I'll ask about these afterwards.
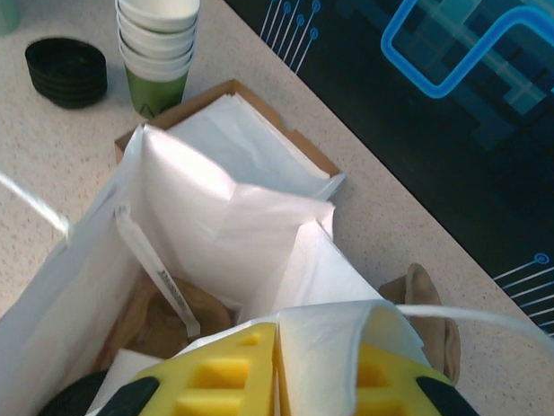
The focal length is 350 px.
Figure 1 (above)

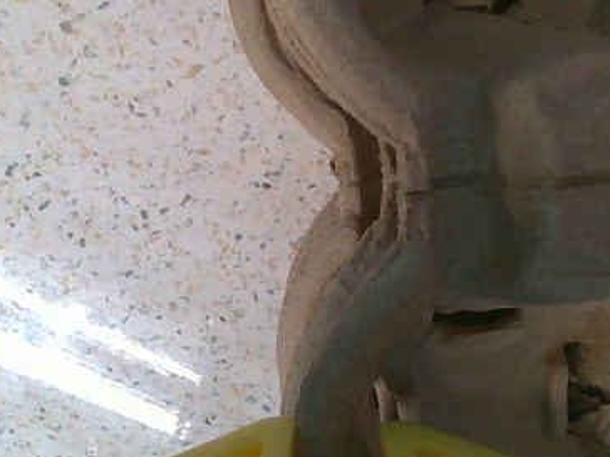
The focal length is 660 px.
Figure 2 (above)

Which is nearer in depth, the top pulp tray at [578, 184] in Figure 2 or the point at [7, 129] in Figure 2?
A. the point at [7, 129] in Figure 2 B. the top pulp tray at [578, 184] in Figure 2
B
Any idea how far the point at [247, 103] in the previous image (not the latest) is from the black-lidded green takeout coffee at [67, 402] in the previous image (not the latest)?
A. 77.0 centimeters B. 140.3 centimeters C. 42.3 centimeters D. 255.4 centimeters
C
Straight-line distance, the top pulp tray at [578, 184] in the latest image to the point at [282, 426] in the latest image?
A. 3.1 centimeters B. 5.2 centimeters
B
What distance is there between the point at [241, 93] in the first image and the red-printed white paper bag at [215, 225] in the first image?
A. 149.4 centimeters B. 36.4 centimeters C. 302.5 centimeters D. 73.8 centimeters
B
